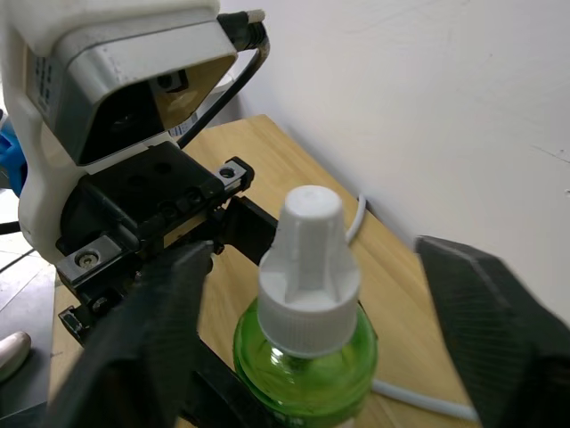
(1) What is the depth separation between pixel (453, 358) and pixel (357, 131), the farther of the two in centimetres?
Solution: approx. 25.7cm
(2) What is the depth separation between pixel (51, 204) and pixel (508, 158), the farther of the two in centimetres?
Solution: approx. 8.4cm
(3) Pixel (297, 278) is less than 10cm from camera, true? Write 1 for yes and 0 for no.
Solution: 1
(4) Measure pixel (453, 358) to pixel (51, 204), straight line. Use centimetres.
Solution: approx. 13.0cm
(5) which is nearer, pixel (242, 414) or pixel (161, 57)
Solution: pixel (161, 57)
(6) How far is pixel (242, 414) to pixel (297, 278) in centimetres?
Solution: approx. 4.6cm
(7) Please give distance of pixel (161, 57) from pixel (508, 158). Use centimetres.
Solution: approx. 20.1cm
